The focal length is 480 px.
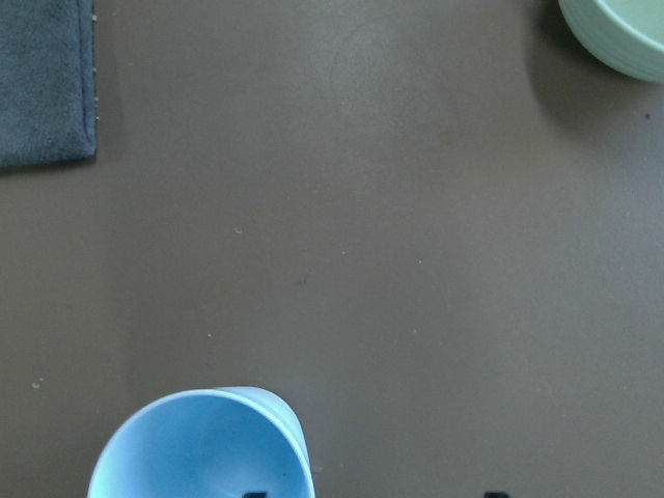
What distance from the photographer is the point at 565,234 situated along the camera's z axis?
25.5 cm

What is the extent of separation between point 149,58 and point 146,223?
96 mm

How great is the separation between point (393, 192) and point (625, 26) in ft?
0.42

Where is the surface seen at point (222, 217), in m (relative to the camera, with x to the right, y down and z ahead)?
(-0.060, -0.016, 0.259)

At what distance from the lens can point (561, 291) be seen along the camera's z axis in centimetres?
25.0

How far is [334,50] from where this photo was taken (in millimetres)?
273

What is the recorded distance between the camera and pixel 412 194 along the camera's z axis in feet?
0.85

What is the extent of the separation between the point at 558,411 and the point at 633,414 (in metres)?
0.04

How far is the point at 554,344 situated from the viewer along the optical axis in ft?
0.81

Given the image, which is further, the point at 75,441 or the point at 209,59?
the point at 209,59

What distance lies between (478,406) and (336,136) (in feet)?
0.53

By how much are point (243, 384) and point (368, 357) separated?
0.215 ft

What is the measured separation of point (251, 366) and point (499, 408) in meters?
0.13

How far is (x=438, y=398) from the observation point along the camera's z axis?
0.24 metres

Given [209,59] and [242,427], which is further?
[209,59]

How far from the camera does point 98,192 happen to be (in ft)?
0.86

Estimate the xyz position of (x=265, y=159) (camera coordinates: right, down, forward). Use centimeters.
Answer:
(-3.7, -4.9, 26.4)

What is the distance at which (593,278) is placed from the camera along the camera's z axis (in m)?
0.25

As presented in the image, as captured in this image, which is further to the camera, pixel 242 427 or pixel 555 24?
pixel 555 24

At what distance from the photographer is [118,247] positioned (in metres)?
0.26

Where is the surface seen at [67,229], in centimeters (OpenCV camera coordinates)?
(-14.3, -1.0, 25.9)
